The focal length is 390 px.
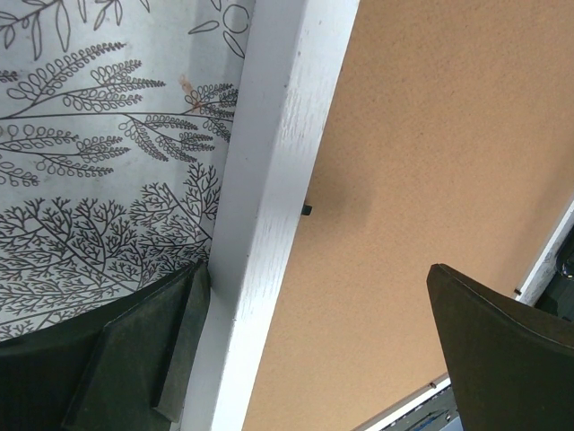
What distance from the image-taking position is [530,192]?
259mm

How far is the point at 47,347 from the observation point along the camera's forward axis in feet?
0.23

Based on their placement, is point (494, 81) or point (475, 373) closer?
point (475, 373)

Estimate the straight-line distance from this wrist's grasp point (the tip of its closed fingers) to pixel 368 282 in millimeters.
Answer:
57

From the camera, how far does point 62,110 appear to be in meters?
0.10

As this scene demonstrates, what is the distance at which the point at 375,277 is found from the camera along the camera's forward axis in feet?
0.65

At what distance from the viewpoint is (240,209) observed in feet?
0.43

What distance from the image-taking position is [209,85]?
0.398 ft

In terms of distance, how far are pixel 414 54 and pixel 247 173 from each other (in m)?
0.08

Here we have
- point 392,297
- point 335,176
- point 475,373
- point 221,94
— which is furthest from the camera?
point 392,297

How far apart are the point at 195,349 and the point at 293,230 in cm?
5.4

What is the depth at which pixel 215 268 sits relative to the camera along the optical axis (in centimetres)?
14.8

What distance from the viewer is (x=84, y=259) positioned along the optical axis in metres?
0.13

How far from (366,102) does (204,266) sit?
3.32 inches

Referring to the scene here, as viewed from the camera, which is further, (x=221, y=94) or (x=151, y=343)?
(x=221, y=94)

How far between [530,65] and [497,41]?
0.126 feet

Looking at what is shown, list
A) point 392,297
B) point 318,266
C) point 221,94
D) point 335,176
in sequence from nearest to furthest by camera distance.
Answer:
point 221,94
point 335,176
point 318,266
point 392,297

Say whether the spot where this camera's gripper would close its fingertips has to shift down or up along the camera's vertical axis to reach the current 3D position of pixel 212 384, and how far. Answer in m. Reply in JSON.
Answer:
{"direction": "down", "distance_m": 0.048}

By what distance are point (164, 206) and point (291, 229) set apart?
4.3 centimetres

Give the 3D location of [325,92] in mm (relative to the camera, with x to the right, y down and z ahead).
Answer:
(12, -37, 116)

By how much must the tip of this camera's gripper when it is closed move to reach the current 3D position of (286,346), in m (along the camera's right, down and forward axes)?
(-0.012, 0.041, 0.033)

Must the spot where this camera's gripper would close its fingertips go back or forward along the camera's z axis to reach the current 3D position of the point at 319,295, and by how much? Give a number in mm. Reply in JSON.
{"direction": "forward", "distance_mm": 29}

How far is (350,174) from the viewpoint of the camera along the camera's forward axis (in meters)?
0.15

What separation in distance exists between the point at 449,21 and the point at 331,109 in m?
0.06

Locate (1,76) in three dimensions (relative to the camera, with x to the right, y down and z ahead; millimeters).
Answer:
(-65, -32, 95)

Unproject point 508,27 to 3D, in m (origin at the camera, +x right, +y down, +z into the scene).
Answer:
(0.097, -0.083, 0.160)

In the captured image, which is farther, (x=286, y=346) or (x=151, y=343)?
(x=286, y=346)
